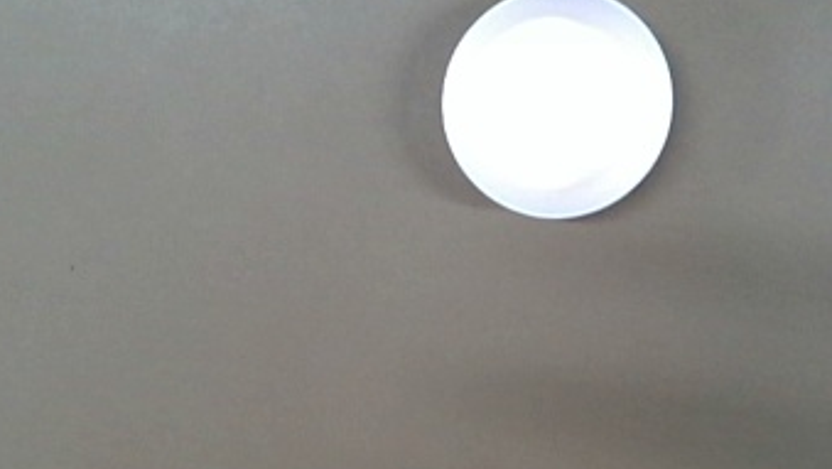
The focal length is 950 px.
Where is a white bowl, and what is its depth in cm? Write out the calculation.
Position in the image: (560, 99)
Opposite edges: (442, 103), (673, 103)
Apparent size = 673 − 442 = 231 px
True size ≈ 12.3 cm
Depth = focal length × true size ÷ apparent size = 950 × 12.3 ÷ 231 = 50.6 cm
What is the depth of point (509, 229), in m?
0.55
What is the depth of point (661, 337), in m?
0.56
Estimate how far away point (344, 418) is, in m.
0.58
